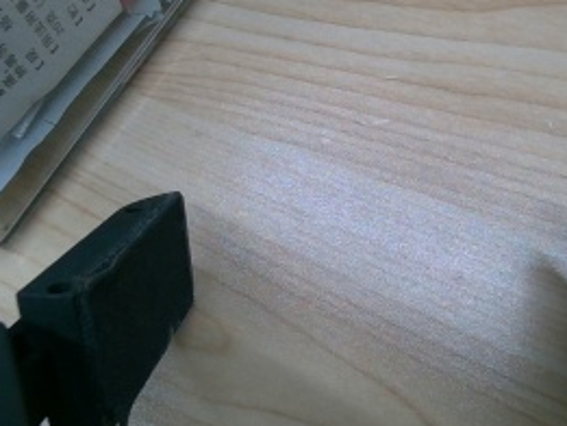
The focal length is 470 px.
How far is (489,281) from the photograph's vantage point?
0.322 ft

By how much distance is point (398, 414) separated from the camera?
90 millimetres

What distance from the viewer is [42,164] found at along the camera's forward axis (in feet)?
0.368

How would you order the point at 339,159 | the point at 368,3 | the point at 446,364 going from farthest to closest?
the point at 368,3
the point at 339,159
the point at 446,364

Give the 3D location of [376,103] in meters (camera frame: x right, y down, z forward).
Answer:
(0.025, -0.029, 0.121)

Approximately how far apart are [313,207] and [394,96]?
0.126 ft

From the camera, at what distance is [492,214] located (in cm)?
10.5

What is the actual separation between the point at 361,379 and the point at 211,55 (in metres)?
0.093

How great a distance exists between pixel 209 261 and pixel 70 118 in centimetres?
4.6

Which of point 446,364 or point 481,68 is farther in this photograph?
point 481,68

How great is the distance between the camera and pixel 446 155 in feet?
0.369

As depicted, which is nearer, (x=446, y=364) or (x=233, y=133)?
(x=446, y=364)

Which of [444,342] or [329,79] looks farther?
[329,79]

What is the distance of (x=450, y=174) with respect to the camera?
0.361 ft

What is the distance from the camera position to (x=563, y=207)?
0.339ft

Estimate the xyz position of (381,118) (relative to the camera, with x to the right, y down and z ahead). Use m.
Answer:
(0.025, -0.024, 0.119)

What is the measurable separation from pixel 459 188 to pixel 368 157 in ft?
0.076

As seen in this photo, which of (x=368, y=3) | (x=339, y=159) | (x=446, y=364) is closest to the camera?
(x=446, y=364)

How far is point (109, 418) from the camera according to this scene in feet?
0.225

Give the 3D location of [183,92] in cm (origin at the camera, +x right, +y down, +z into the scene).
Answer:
(-2.6, -3.2, 12.9)

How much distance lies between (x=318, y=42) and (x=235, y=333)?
82mm

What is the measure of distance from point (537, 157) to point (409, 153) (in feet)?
0.104

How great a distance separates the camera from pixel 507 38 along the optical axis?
12.6 centimetres
